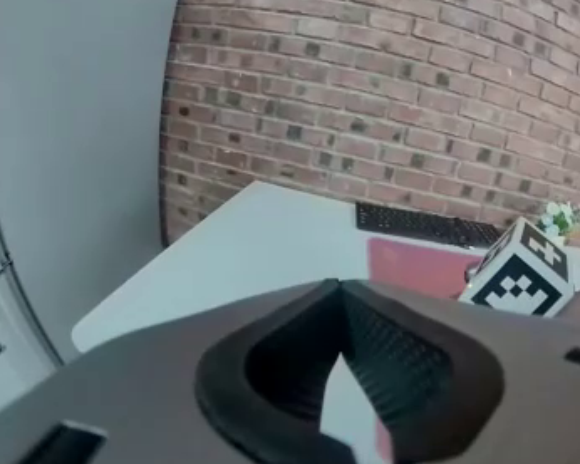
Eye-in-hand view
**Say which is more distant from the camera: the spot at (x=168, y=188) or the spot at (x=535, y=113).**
It would be the spot at (x=168, y=188).

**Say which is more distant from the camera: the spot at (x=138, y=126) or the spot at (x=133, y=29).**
It would be the spot at (x=138, y=126).

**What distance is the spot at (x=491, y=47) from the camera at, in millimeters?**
Roughly 407 mm.

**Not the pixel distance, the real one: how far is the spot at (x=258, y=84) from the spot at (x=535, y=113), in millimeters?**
It's about 819 mm.

